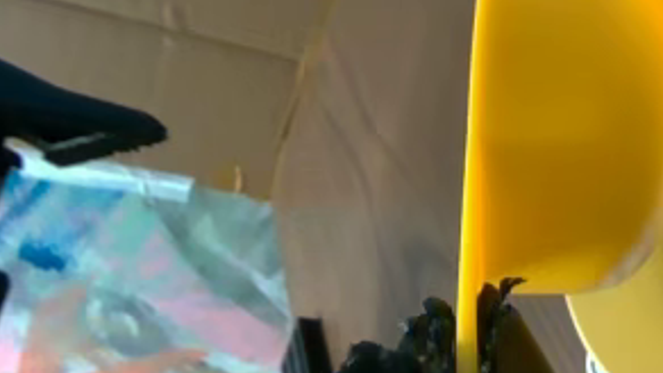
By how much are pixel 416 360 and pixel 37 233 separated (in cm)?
105.7

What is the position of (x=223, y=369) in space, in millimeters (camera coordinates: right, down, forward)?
(-162, 282, 1231)

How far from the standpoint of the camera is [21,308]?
1.120 m

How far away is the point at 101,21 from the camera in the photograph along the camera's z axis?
930 mm

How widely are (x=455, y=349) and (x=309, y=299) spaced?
0.701 meters

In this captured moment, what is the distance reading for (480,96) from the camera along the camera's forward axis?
0.328 ft

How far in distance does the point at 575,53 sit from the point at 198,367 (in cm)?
118.4

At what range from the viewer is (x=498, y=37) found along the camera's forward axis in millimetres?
99

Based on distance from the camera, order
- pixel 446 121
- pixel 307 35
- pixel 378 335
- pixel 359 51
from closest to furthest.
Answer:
pixel 446 121
pixel 378 335
pixel 359 51
pixel 307 35

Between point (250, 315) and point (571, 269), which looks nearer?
point (571, 269)

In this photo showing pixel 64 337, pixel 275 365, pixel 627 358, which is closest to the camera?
pixel 627 358

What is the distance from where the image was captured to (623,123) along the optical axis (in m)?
0.099

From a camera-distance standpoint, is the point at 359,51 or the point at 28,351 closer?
the point at 359,51

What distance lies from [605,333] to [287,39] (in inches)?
31.65

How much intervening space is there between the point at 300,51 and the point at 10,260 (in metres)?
0.483

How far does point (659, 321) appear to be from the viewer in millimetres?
218

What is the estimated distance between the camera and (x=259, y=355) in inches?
48.49

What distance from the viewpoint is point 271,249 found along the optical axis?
1.136m

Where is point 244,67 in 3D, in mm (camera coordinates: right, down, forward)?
(-112, -158, 983)

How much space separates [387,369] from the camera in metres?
0.084

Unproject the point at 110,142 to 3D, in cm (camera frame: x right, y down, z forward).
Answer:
(-7.9, -1.7, 28.1)

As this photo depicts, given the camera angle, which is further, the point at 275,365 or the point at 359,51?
the point at 275,365

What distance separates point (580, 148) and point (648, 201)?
13mm
